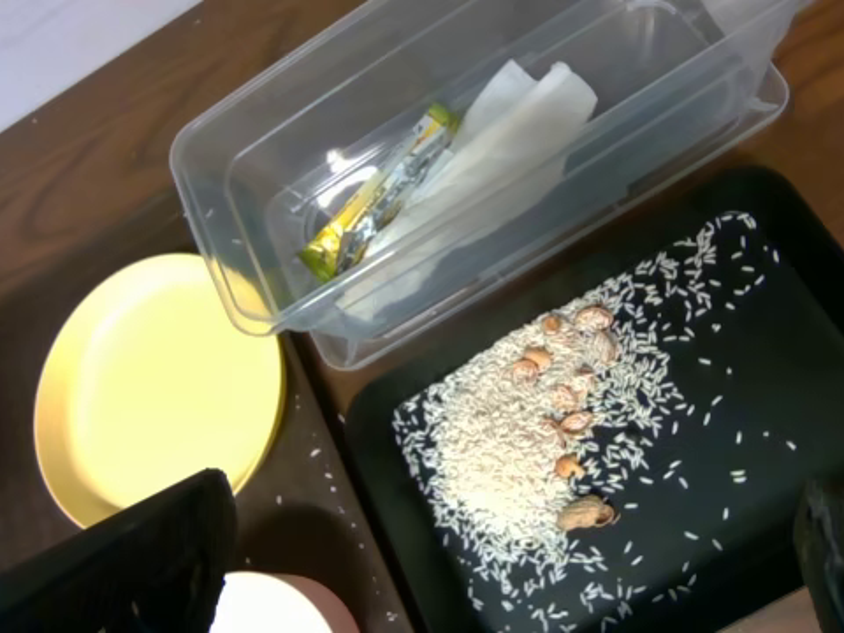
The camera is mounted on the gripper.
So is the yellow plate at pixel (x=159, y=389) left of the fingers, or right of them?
I'm going with left.
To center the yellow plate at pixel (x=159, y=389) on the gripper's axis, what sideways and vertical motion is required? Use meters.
You'd move 0.24 m left and 0.13 m down.
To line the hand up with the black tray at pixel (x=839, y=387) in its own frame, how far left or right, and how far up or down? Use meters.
You'd move 0.17 m right and 0.09 m down.
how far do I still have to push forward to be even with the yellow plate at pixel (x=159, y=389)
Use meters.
The yellow plate at pixel (x=159, y=389): 0.25 m.
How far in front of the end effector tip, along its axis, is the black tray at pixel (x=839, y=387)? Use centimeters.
About 18 cm.
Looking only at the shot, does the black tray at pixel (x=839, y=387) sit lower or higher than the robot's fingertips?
In the shot, the black tray at pixel (x=839, y=387) appears higher than the robot's fingertips.
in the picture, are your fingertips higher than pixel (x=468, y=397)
No.
